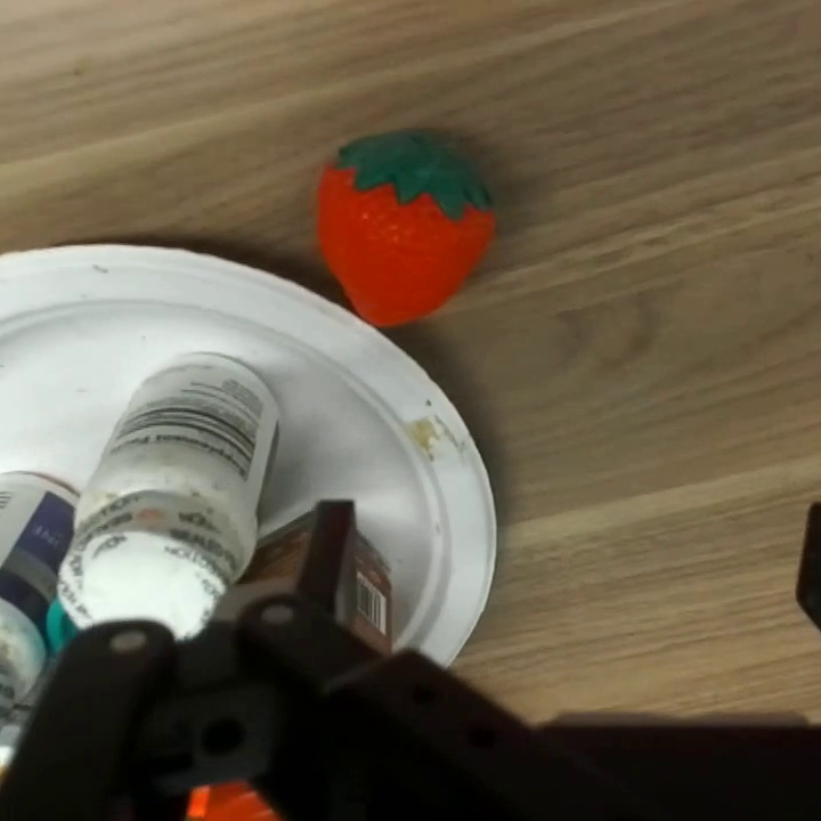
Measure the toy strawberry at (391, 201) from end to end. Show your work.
Real size ≈ 4.5 cm
Edge pixels: (352, 141), (452, 296)
Apparent size = √((452 − 352)² + (296 − 141)²) = 184 px
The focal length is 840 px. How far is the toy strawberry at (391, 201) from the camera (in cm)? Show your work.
Distance = focal length × real size / apparent size = 840 × 4.5 / 184 = 20.5 cm
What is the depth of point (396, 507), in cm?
29.0
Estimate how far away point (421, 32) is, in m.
0.21
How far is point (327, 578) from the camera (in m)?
0.13
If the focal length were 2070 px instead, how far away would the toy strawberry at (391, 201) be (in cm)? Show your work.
Distance = focal length × real size / apparent size = 2070 × 4.5 / 184 = 50.6 cm
